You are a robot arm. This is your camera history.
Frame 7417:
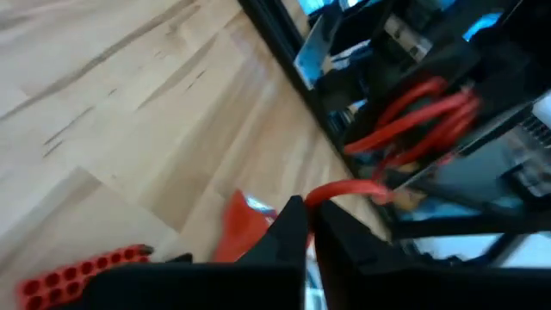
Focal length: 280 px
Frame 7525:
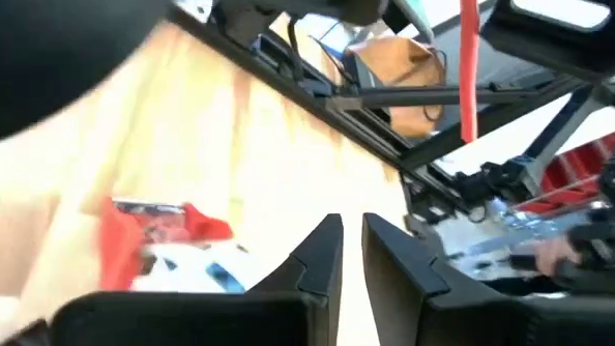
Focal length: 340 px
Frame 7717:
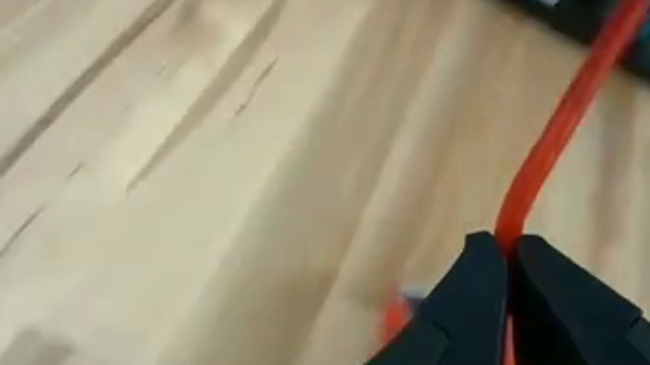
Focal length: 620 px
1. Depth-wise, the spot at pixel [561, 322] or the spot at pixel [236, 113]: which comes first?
The spot at pixel [561, 322].
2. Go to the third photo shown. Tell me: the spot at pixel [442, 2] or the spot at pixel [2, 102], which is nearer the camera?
The spot at pixel [2, 102].
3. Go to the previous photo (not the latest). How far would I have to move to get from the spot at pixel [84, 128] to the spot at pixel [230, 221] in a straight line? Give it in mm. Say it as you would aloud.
One hundred twenty-six millimetres.
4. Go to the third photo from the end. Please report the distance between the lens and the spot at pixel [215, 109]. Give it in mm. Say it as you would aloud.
Two hundred eighty millimetres.
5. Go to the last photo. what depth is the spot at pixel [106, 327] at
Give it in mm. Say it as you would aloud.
Two hundred twenty-nine millimetres.
